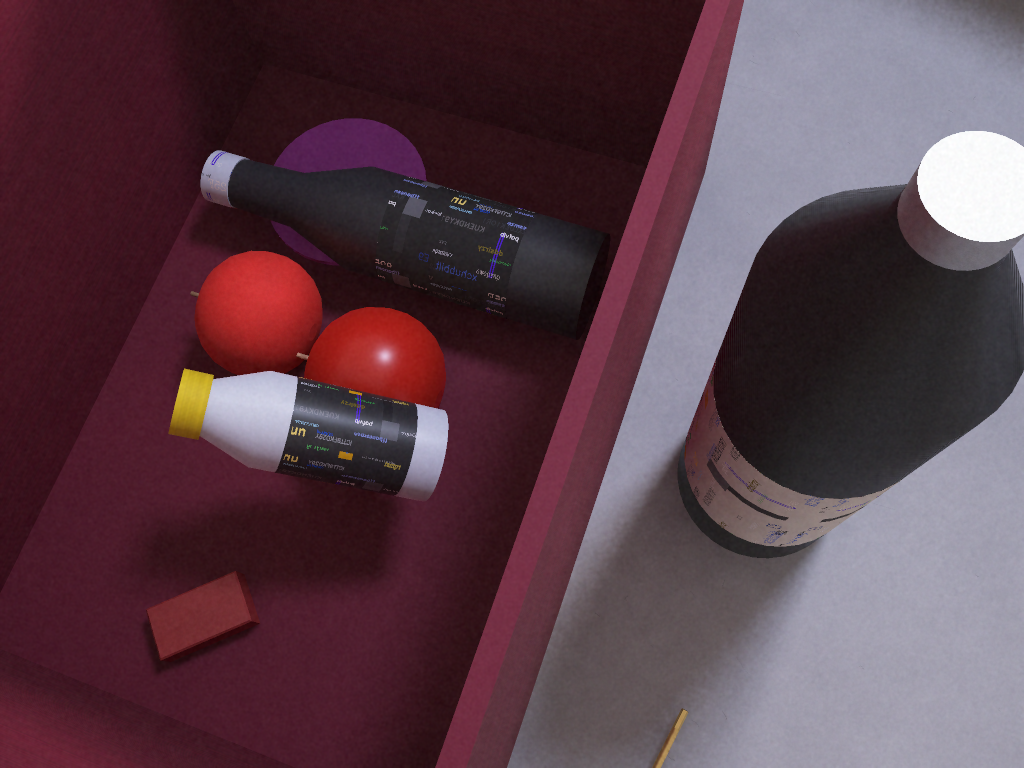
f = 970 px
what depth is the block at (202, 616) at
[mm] 506 mm
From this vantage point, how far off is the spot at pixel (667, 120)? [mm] 349 mm
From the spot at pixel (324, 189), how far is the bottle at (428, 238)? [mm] 68 mm
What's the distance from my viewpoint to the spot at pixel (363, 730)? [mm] 498 mm
